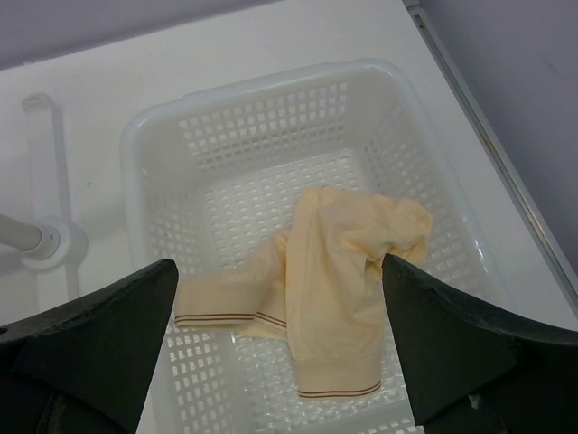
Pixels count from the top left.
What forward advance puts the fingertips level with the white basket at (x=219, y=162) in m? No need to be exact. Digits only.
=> 0.21
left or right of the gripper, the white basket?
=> left
